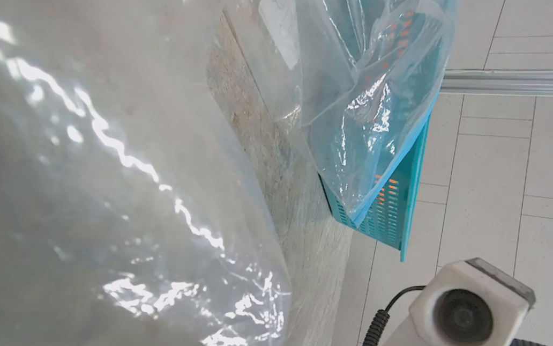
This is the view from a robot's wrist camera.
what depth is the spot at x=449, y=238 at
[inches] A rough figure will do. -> Roughly 28 in from the viewpoint.
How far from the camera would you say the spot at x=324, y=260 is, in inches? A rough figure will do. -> It's about 20 in away.
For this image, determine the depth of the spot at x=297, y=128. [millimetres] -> Approximately 261 mm.
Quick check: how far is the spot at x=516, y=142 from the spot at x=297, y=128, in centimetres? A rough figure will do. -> 66 cm or so.
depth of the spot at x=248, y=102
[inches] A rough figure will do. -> The depth is 8 in.
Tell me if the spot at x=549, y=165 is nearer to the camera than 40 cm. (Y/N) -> N
